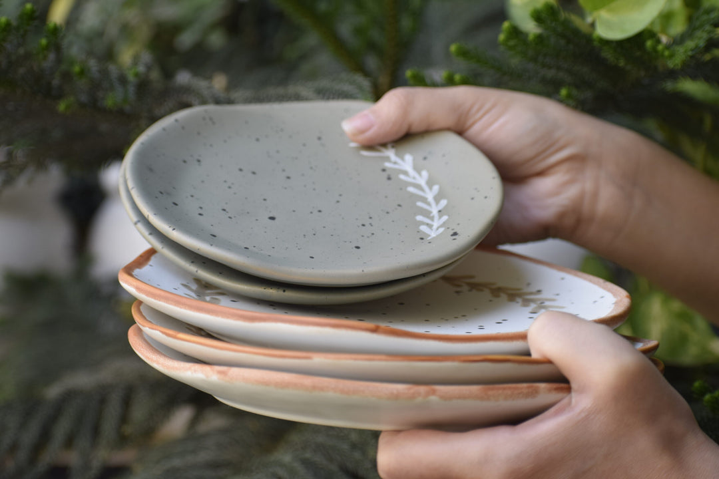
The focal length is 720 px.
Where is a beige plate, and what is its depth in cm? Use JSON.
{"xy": [354, 396], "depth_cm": 26.6}
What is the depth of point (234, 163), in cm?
39.5
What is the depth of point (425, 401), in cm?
27.2
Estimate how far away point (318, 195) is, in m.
0.388
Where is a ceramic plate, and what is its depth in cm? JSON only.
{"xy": [351, 362], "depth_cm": 27.0}
